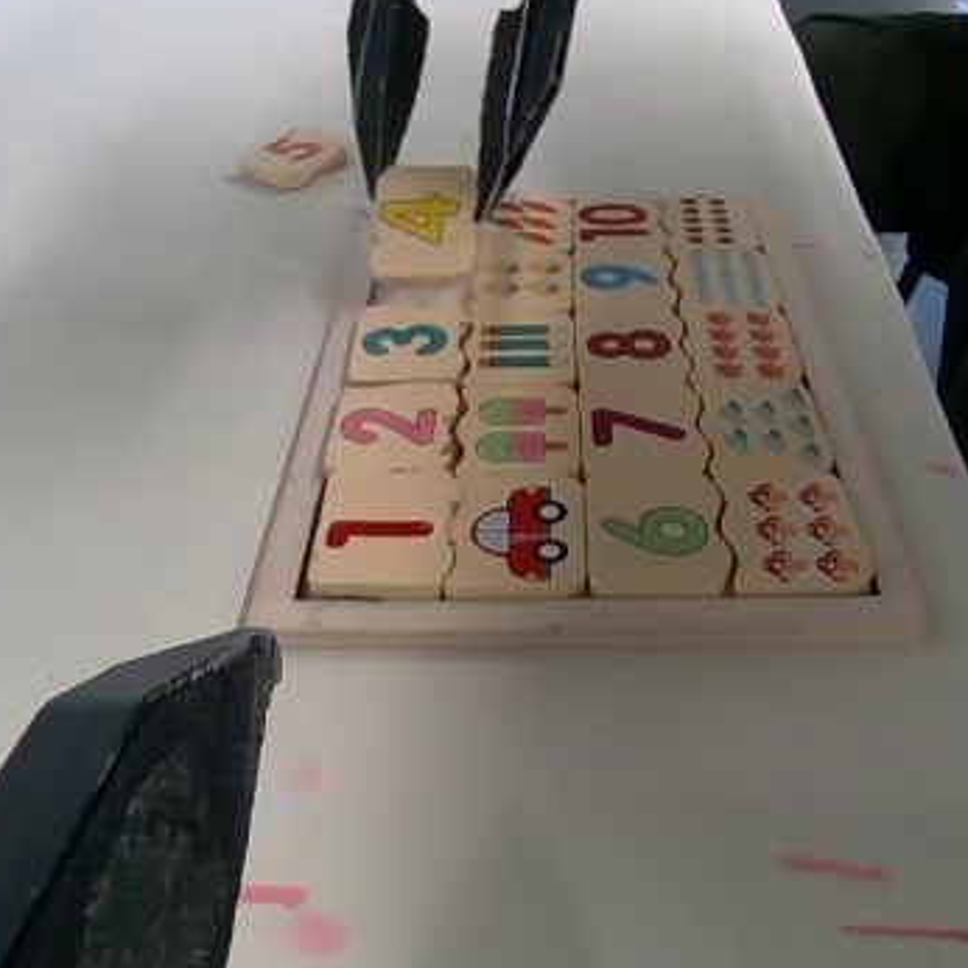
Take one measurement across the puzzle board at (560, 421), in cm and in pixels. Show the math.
Real size ≈ 13.5 cm
Endpoints: (300, 421), (854, 421)
Size in the image = 854 - 300 = 554 px
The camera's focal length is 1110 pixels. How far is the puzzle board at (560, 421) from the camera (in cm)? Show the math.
Depth = focal length · real size / size in the image = 1110 · 13.5 / 554 = 27.0 cm
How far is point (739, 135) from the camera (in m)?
0.412
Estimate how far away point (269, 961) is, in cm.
16.5
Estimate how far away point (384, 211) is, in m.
0.317
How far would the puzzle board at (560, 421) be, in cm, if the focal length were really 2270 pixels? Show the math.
Depth = focal length · real size / size in the image = 2270 · 13.5 / 554 = 55.3 cm
